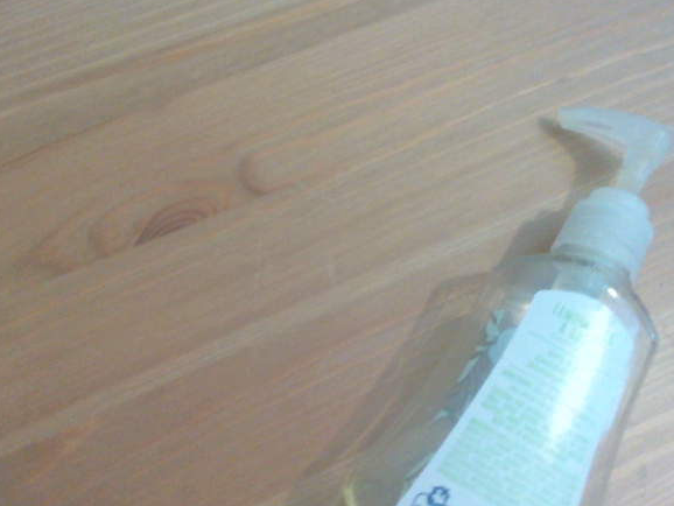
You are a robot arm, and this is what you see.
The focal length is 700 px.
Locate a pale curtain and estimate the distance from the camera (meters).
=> not in frame
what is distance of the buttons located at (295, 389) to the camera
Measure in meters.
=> no buttons in view
Can the camera see the sanitizer right now? Reply YES or NO.
=> YES
